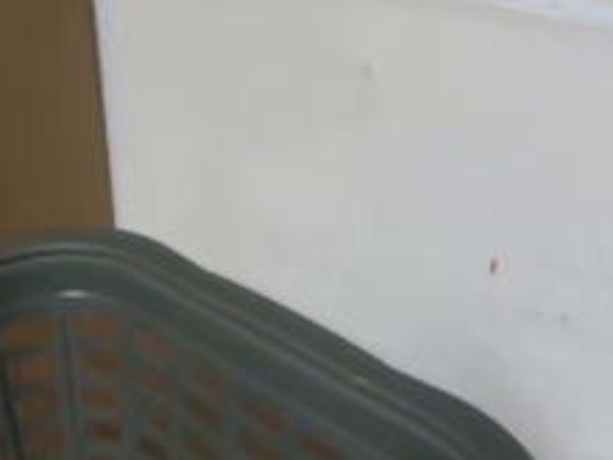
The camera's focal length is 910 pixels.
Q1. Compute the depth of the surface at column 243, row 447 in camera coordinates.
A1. about 42.1 cm

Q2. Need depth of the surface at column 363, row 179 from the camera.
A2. about 66.4 cm

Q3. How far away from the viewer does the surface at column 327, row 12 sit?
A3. about 61.5 cm

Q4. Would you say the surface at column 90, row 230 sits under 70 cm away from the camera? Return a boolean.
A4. true

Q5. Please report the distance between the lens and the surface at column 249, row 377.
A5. about 39.9 cm

